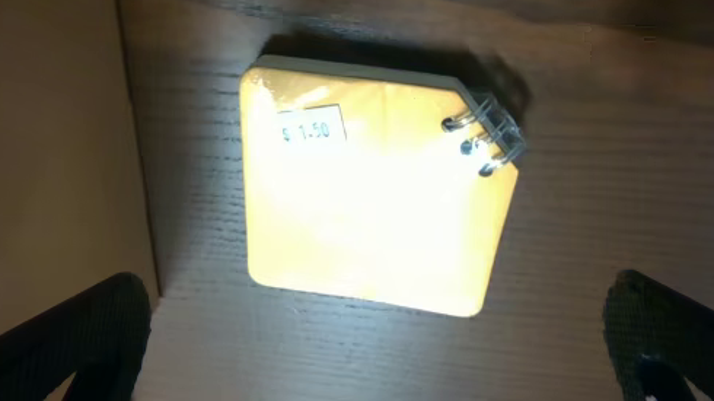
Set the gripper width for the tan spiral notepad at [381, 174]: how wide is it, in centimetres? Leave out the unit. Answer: 7.9
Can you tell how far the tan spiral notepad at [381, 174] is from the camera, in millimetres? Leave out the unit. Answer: 139
